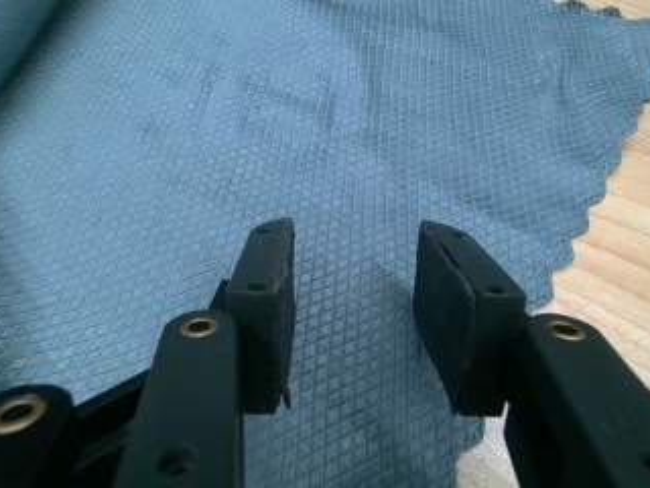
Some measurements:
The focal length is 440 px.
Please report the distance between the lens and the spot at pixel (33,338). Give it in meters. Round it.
Depth: 0.09 m.
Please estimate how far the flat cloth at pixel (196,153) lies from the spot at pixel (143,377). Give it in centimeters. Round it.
I'd say 8 cm.
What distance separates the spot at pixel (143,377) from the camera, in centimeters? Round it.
Roughly 7 cm from the viewpoint.
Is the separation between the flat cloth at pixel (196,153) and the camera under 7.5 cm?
No.
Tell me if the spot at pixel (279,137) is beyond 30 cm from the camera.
No.
